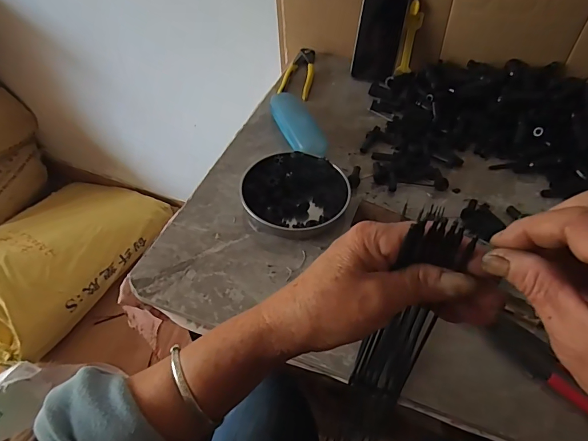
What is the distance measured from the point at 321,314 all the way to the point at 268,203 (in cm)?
29.5

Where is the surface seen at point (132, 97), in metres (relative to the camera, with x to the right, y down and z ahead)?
(-0.540, -0.412, 1.308)

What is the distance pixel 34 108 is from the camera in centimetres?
137.9

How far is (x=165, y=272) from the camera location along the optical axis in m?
0.447

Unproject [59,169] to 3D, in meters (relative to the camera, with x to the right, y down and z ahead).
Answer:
(-0.968, -0.209, 1.612)

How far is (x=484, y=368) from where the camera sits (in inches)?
15.45

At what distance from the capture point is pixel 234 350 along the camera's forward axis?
23.1 centimetres

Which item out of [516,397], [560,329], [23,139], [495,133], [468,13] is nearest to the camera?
[560,329]

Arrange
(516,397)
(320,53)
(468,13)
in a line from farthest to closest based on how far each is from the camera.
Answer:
1. (320,53)
2. (468,13)
3. (516,397)

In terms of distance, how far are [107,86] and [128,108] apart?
0.339ft

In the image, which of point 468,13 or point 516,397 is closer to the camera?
point 516,397

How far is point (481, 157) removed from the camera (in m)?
0.610

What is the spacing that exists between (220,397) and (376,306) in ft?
0.366

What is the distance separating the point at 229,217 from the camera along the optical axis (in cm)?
51.0

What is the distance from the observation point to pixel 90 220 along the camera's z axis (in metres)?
1.254

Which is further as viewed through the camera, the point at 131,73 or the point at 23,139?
the point at 23,139

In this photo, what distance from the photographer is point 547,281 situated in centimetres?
19.1

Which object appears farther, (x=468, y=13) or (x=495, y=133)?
(x=468, y=13)

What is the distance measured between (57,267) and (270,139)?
2.872 feet

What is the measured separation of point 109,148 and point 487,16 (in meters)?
1.296

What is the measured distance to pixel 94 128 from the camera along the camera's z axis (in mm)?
1435

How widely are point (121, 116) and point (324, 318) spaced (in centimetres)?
138.9

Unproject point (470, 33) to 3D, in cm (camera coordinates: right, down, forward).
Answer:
(31.7, -33.6, 70.1)
